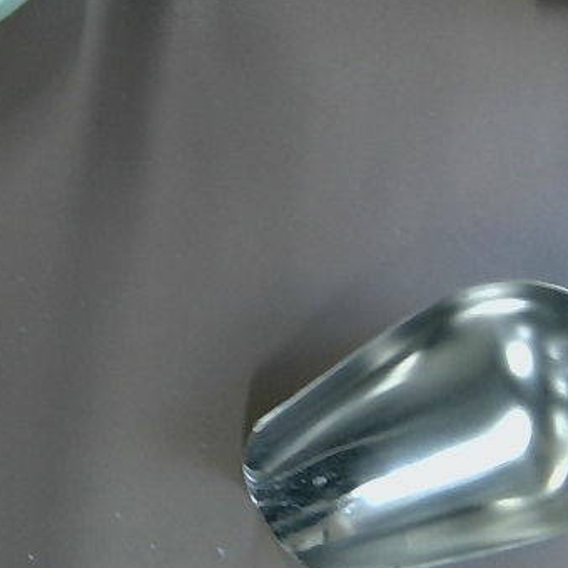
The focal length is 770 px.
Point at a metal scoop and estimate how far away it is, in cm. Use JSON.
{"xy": [480, 430], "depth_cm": 29.1}
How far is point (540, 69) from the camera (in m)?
0.321
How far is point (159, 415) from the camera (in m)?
0.309
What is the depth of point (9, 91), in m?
0.308
